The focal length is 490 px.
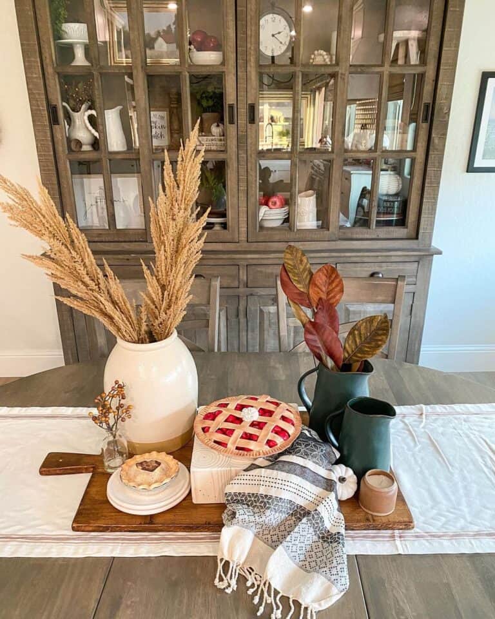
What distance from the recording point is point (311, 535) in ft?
2.61

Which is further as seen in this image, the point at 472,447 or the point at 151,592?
the point at 472,447

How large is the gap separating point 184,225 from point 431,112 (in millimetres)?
1746

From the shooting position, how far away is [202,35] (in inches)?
82.4

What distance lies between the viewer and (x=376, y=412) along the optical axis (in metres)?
0.92

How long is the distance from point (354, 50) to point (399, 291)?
3.99ft

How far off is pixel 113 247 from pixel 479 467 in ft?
6.03

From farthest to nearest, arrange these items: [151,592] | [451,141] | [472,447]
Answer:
1. [451,141]
2. [472,447]
3. [151,592]

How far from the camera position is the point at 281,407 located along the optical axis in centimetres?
102

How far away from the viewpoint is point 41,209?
0.81 metres

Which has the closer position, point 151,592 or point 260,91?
point 151,592

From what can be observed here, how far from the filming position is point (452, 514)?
0.91 metres

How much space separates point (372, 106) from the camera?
2215mm

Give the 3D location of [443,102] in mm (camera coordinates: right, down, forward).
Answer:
(862, -910, 2141)

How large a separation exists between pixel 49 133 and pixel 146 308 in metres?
1.58

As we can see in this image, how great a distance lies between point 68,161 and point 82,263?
61.7 inches

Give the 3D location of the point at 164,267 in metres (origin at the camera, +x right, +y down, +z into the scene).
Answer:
(-0.16, -0.08, 0.92)

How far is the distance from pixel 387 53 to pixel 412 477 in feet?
6.11

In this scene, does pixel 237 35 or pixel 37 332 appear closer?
pixel 237 35

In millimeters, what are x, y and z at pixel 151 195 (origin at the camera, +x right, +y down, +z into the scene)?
(-454, -539, 2289)

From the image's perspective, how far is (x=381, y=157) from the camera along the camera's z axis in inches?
89.3

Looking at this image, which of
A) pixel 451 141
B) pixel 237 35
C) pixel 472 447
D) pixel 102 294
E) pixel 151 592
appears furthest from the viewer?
pixel 451 141

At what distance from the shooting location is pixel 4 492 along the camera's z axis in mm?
957
